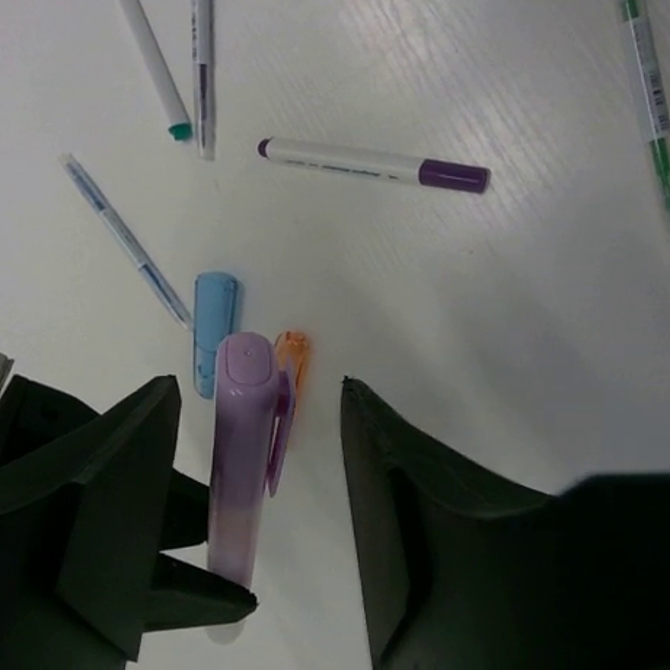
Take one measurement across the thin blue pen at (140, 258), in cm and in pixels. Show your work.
True size: about 15.1 cm
Endpoints: (64, 156), (189, 324)
Apparent size = sqrt((189 - 64)^2 + (324 - 156)^2) = 209 px
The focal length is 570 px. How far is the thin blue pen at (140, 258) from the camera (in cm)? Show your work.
Depth = focal length * true size / apparent size = 570 * 15.1 / 209 = 41.2 cm
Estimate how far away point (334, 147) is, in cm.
30.2
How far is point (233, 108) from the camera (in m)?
0.327
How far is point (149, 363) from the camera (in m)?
0.408
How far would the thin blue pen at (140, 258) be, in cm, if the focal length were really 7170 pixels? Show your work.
Depth = focal length * true size / apparent size = 7170 * 15.1 / 209 = 518.0 cm
